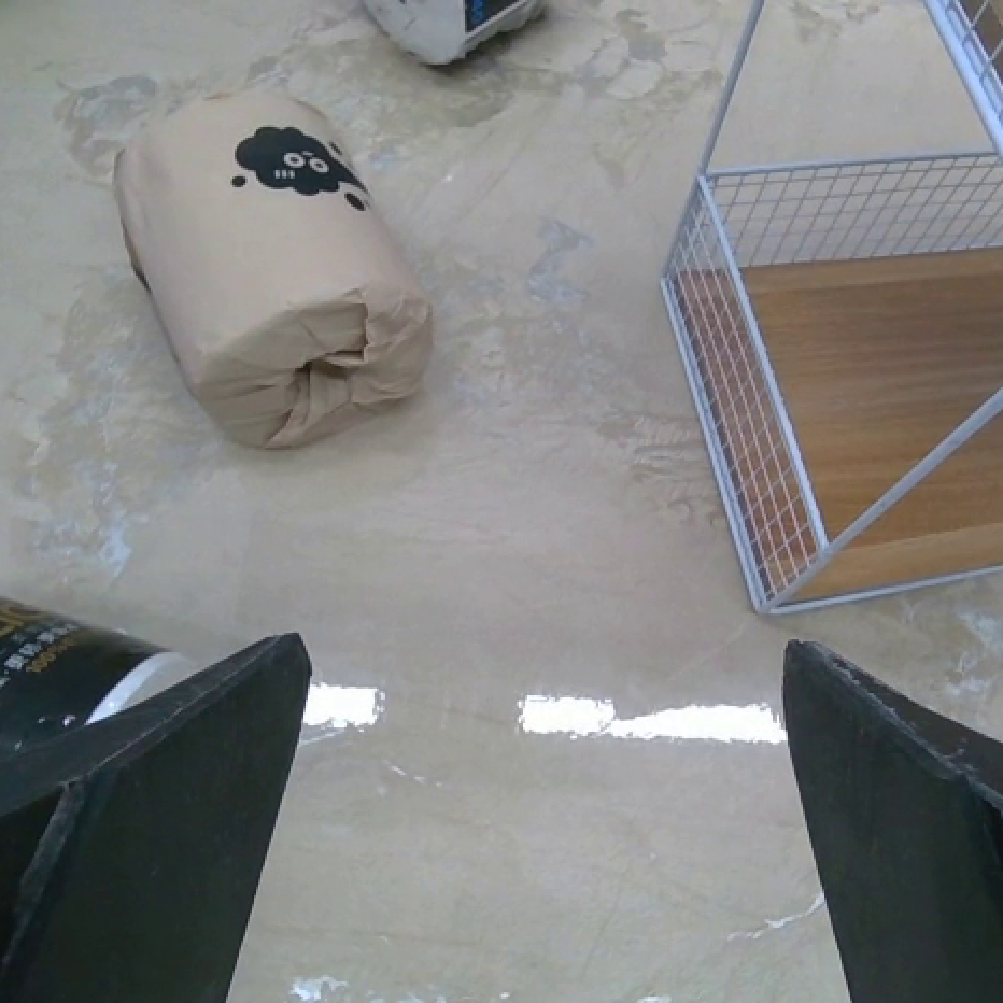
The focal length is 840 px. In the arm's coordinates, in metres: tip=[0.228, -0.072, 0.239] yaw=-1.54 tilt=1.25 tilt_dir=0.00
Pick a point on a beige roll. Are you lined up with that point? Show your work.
Beige roll: at (295, 313)
Going straight down, the gripper lands at: (501, 790)
Offset right in the picture ≈ -0.089 m
Offset up in the picture ≈ 0.165 m
Picture right, in the arm's axes = (cos(yaw), sin(yaw)) = (cos(-1.54), sin(-1.54)) = (0.031, -1.000)
Picture up, in the arm's axes = (-sin(yaw), cos(yaw)) = (1.000, 0.031)
Move = offset right × picture right + offset up × picture up = -0.089 × (0.031, -1.000) + 0.165 × (1.000, 0.031) = (0.162, 0.094) m
New position = tip + move = (0.228, -0.072) + (0.162, 0.094) = (0.390, 0.022) m
Length of the move = √(0.162² + 0.094²) = 0.187 m
Lined up (within 0.02 m)? 0.187 ≥ 0.02, so no
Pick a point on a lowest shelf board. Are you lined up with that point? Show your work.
Lowest shelf board: at (887, 349)
Going straight down, the gripper lands at: (501, 790)
Offset right in the picture ≈ 0.200 m
Offset up in the picture ≈ 0.232 m
Picture right, in the arm's axes = (cos(yaw), sin(yaw)) = (cos(-1.54), sin(-1.54)) = (0.031, -1.000)
Picture up, in the arm's axes = (-sin(yaw), cos(yaw)) = (1.000, 0.031)
Move = offset right × picture right + offset up × picture up = 0.200 × (0.031, -1.000) + 0.232 × (1.000, 0.031) = (0.238, -0.193) m
New position = tip + move = (0.228, -0.072) + (0.238, -0.193) = (0.466, -0.265) m
Length of the move = √(0.238² + (-0.193)²) = 0.306 m
Lined up (within 0.02 m)? 0.306 ≥ 0.02, so no
